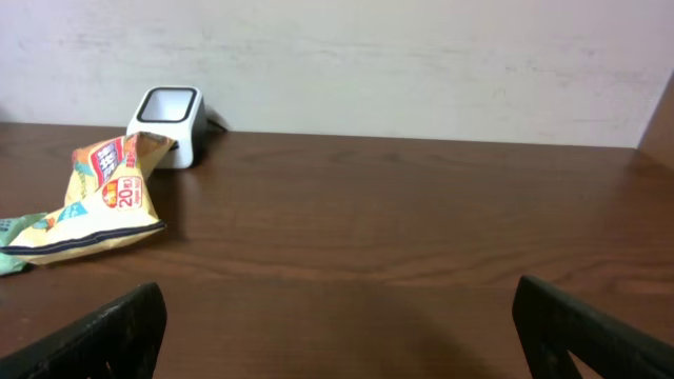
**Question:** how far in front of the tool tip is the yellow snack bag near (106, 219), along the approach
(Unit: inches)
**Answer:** Around 7.5 in.

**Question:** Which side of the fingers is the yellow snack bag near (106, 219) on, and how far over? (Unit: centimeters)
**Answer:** Left 20.5 cm.

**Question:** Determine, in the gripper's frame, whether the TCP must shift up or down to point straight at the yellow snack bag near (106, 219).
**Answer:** Down.

